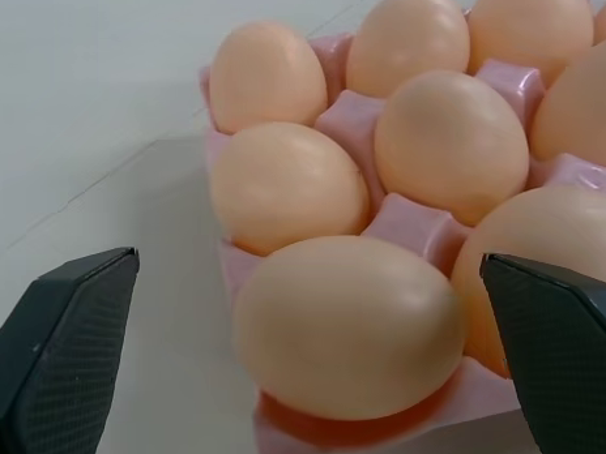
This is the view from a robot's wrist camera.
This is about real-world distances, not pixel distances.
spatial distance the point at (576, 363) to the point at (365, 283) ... 3.7 cm
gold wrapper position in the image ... Not in frame
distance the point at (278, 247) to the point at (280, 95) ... 5.2 cm
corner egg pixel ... (349, 326)
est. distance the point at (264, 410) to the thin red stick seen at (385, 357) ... Not found
